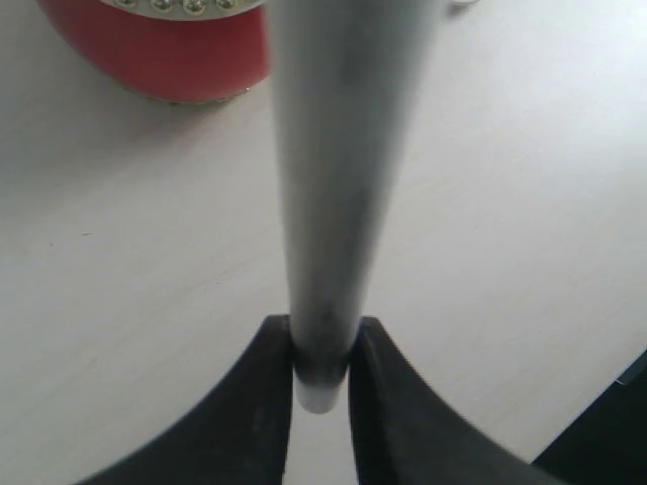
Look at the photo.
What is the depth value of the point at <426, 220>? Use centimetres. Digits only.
31.0
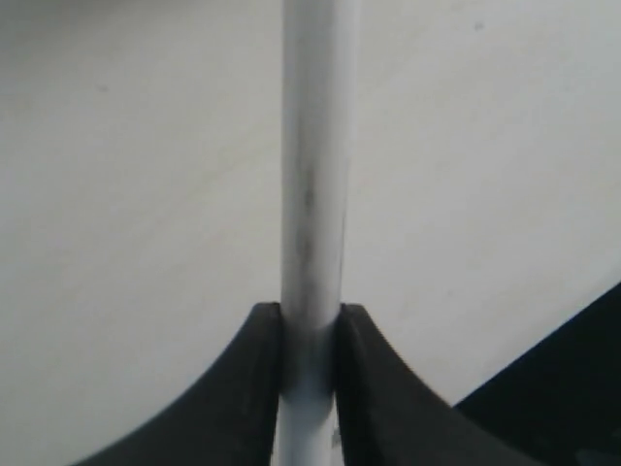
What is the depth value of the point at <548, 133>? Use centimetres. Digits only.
26.2
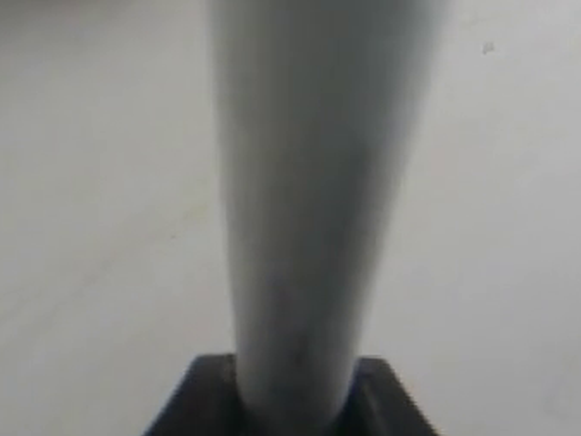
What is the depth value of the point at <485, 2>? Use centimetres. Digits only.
29.2
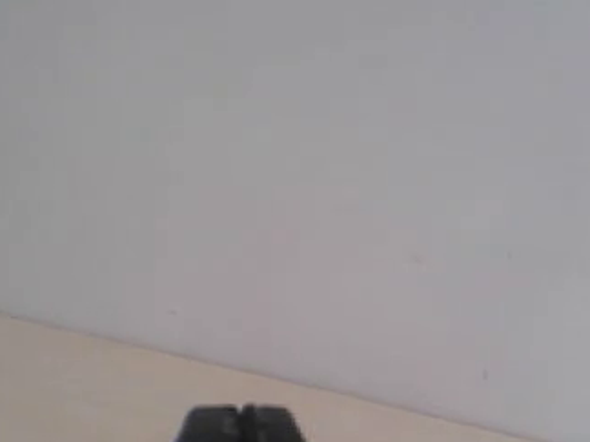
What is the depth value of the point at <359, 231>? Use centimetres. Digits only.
66.4
